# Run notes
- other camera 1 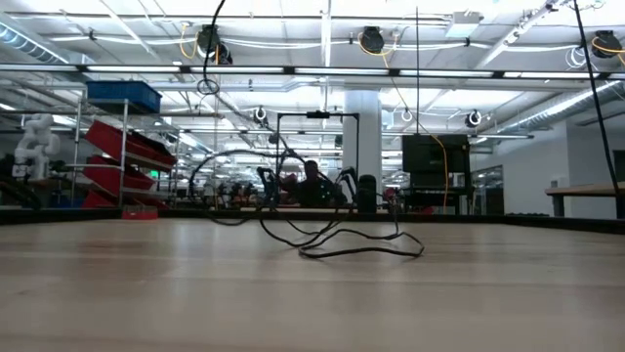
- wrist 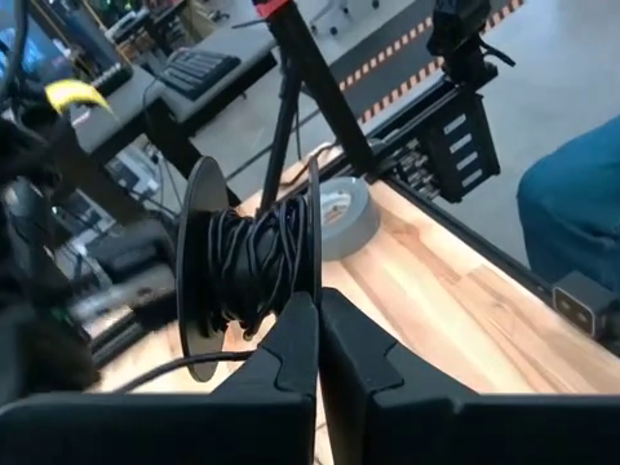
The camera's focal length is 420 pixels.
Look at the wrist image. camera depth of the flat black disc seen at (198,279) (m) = 0.128
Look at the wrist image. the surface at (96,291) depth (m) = 0.179
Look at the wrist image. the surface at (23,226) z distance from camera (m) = 0.206
